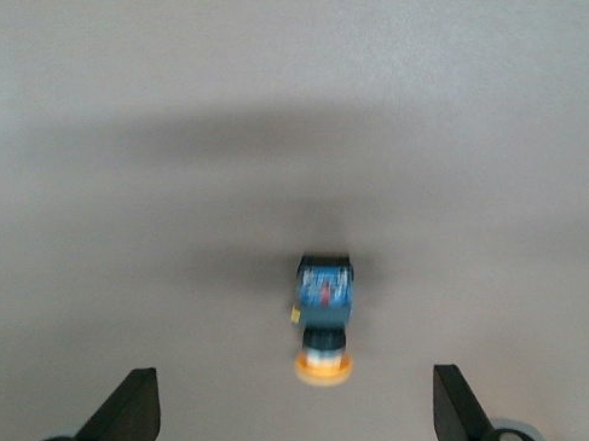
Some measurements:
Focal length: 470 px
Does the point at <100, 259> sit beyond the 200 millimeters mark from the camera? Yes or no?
Yes.
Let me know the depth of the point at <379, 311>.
Around 326 millimeters.
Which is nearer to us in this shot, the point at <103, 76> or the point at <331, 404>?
The point at <103, 76>.
